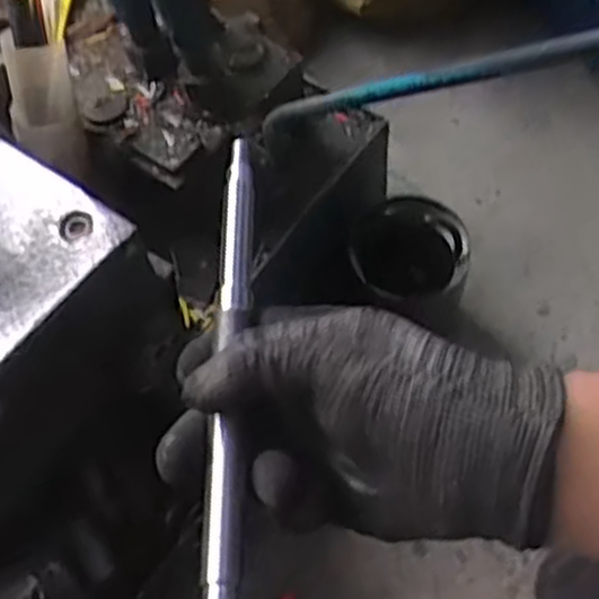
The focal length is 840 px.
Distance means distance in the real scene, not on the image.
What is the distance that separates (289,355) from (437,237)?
54.7 centimetres

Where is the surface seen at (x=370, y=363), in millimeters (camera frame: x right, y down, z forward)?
(26, 23, 303)

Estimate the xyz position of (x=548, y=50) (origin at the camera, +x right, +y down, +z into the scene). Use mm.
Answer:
(108, -108, 356)

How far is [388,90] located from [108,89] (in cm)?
29.7

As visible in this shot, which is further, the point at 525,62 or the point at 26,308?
the point at 26,308

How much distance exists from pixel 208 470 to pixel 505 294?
0.716m

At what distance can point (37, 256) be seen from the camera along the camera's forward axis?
1.681 feet

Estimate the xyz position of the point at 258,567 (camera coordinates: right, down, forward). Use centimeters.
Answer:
(-3.7, 25.5, 81.8)

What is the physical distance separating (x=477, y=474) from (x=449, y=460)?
0.011 m

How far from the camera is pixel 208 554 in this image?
32.1 centimetres

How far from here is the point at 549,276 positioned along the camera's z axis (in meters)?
0.981

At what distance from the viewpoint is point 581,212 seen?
42.21 inches

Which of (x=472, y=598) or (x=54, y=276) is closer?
(x=54, y=276)

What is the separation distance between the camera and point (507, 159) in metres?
1.070

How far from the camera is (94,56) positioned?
71.6 centimetres

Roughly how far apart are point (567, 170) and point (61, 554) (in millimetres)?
747

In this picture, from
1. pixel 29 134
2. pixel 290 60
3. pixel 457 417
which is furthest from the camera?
pixel 290 60

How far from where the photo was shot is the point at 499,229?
1020 mm

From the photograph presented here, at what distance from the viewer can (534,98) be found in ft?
3.636

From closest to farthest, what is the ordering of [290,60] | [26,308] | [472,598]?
[26,308]
[290,60]
[472,598]

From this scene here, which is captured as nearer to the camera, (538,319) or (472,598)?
(472,598)

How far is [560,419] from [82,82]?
1.728 ft

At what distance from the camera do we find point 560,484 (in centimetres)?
30.5
